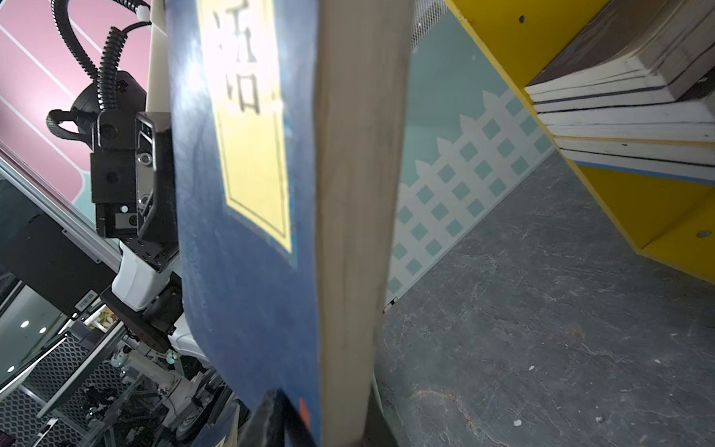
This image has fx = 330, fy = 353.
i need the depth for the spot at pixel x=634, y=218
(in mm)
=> 382 mm.
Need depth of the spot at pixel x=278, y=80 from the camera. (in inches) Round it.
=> 2 in.
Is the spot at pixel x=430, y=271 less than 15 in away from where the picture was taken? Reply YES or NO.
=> NO.
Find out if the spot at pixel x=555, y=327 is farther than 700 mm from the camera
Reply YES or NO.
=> NO.
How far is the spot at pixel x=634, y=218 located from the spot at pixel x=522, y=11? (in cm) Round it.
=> 23 cm.
